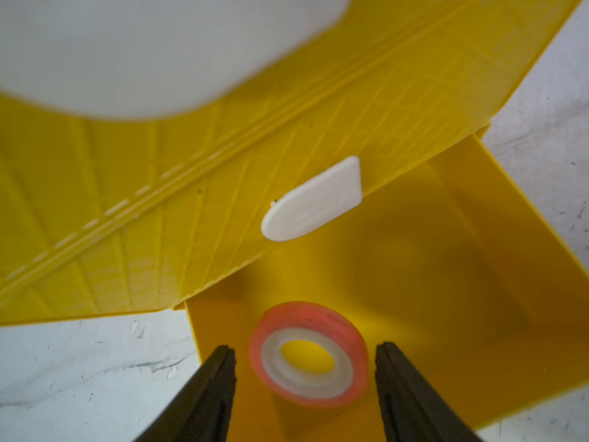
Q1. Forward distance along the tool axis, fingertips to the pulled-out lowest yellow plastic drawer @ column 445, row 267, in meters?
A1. 0.08m

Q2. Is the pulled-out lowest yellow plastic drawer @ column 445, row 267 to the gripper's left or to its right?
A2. right

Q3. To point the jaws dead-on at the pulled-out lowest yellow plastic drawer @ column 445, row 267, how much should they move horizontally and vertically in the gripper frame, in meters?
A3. 0.10m right, 0.02m down

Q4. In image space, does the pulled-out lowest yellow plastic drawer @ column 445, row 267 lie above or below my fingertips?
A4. above

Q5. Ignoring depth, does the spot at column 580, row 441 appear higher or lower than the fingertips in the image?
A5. lower

